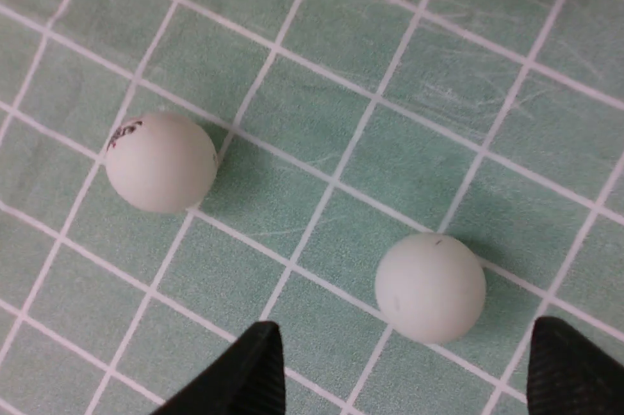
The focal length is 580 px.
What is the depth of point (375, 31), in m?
0.240
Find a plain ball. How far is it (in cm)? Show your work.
Position in the image: (430, 288)
Edge pixels: (430, 232), (430, 344)
Size in pixels = 344 - 232 = 112 px
Real size: about 4.0 cm
Depth = focal length * real size / size in pixels = 580 * 4.0 / 112 = 20.7 cm
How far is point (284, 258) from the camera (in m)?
0.240
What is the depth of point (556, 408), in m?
0.101
